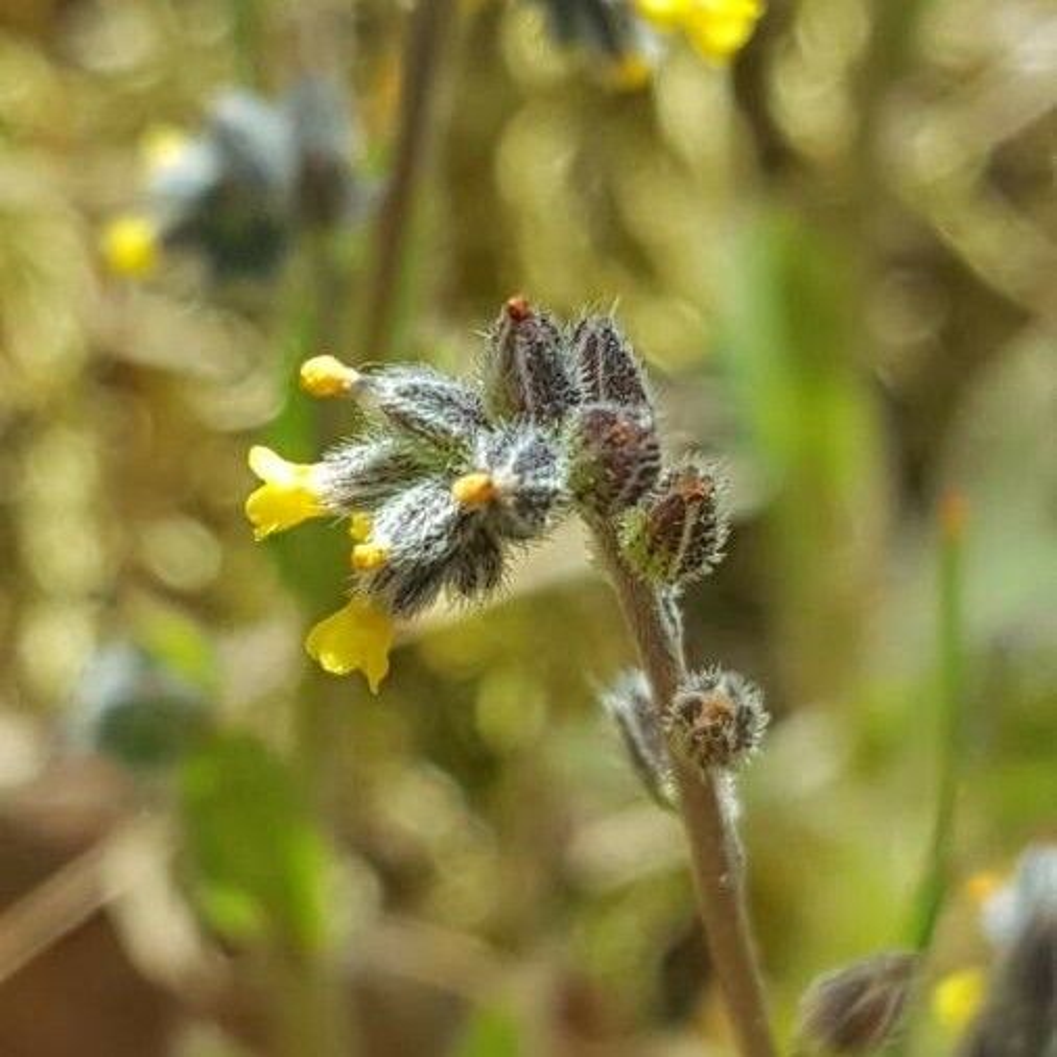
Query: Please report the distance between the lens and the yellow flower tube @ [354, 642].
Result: Roughly 80 millimetres.
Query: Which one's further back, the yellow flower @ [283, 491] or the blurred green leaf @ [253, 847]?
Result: It's the blurred green leaf.
